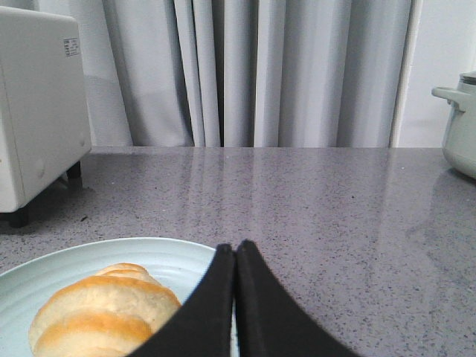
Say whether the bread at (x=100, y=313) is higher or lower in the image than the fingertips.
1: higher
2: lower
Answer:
2: lower
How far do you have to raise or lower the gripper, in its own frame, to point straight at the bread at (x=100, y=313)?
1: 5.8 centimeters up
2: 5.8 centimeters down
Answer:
2: 5.8 centimeters down
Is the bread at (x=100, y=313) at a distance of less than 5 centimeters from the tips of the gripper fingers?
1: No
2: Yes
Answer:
1: No
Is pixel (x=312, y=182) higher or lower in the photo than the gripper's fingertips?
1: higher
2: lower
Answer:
1: higher
